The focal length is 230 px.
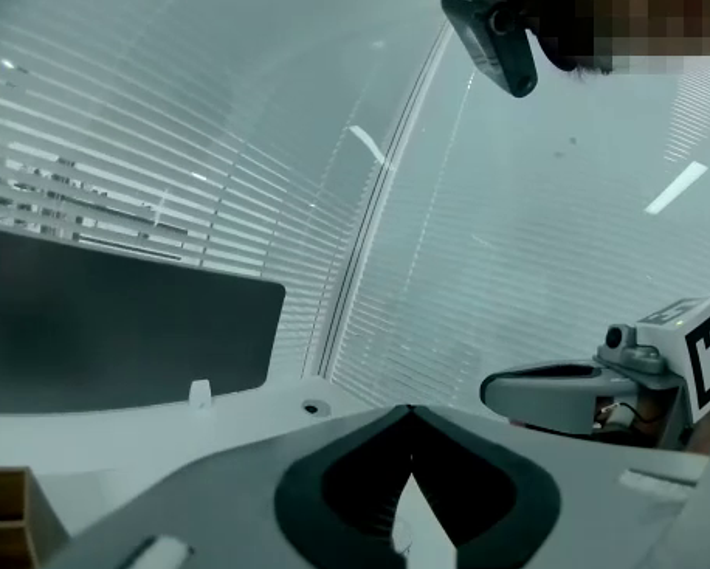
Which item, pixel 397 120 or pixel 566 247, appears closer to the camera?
pixel 566 247

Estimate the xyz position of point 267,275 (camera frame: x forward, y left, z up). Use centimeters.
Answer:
(48.4, 17.9, 1.9)

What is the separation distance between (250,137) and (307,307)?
15.16 inches

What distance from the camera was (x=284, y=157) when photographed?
43.6 cm

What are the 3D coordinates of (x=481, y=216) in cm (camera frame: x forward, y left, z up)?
(49.0, -29.3, 16.7)

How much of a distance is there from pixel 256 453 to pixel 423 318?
20.51 inches

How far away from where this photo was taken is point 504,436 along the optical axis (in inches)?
2.38

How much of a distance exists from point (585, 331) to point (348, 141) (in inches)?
27.08

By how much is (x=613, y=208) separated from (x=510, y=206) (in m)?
0.243

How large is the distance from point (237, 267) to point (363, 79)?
0.523 metres

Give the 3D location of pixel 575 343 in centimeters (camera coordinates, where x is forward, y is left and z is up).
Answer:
(33.8, -44.6, -12.3)

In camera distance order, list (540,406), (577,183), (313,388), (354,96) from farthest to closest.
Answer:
(313,388)
(354,96)
(577,183)
(540,406)

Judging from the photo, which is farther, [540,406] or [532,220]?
[532,220]

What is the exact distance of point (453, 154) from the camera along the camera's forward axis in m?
0.545

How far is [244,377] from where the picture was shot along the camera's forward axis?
0.474 m

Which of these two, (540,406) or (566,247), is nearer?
(540,406)

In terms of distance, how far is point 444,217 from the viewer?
54.5cm

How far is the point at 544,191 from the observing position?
0.404 meters

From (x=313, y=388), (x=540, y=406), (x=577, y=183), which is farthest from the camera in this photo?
(x=313, y=388)

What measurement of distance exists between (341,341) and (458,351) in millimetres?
335

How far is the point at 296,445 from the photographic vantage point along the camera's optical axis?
0.070 meters

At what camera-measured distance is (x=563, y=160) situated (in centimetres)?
37.8

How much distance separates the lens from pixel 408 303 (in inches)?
22.57
